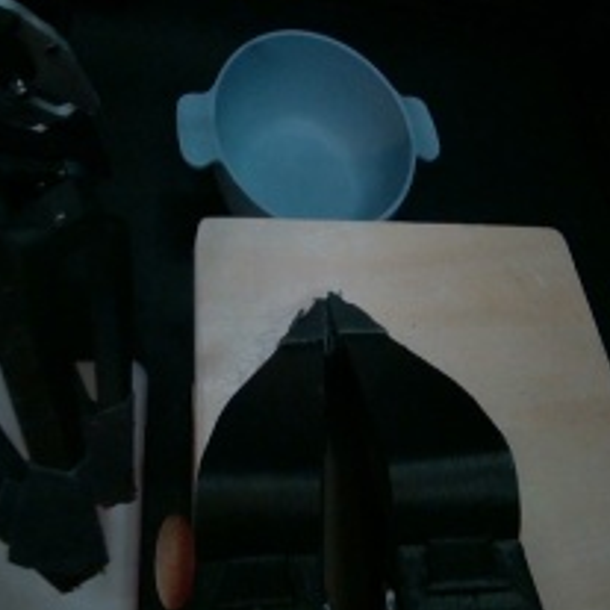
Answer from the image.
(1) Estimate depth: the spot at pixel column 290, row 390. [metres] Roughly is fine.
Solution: around 0.09 metres
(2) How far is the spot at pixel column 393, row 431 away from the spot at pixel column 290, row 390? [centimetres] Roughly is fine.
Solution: around 2 centimetres
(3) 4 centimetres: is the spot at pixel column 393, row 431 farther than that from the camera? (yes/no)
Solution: yes
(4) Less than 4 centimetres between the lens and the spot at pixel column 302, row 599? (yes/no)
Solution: no
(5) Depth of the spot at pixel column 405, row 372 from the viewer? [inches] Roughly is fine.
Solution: around 4 inches
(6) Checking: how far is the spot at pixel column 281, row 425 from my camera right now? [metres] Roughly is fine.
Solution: around 0.08 metres
